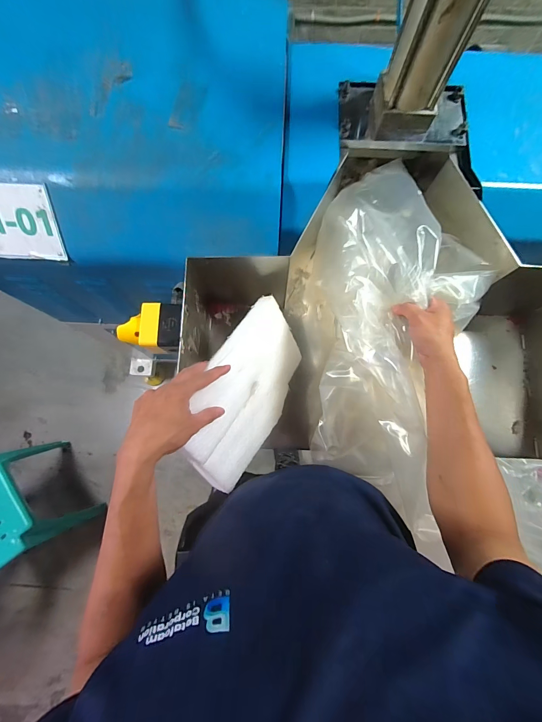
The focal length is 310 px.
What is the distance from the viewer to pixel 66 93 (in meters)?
0.540

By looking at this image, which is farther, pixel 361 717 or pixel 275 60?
pixel 275 60

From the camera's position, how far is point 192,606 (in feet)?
0.803

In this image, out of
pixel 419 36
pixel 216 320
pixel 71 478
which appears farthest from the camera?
pixel 71 478

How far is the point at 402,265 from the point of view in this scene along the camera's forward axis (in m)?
0.520

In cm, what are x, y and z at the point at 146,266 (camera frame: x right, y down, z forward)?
(-25.1, -19.0, 62.6)

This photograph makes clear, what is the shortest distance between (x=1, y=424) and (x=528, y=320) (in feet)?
7.247

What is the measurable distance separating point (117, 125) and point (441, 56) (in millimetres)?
520

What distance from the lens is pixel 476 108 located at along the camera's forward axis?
0.559 metres

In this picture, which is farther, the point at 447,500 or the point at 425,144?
the point at 425,144

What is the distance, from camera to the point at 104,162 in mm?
524

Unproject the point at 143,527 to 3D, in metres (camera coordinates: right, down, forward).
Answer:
(-0.160, 0.208, 0.388)

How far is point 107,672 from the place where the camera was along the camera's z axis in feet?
0.725

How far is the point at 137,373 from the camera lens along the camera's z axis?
146.3 centimetres

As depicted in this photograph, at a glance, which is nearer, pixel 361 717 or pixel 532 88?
pixel 361 717

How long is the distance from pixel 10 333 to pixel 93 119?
1.622 meters

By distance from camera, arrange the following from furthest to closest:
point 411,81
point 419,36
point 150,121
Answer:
point 150,121 → point 411,81 → point 419,36

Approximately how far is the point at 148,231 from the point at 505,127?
0.668 m

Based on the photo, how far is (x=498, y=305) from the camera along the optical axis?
778 millimetres

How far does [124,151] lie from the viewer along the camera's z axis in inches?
20.78

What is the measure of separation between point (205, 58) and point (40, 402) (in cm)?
171.1

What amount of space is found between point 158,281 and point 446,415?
0.598 meters

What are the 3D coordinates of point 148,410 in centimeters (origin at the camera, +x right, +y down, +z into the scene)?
(-16.6, 6.7, 42.0)
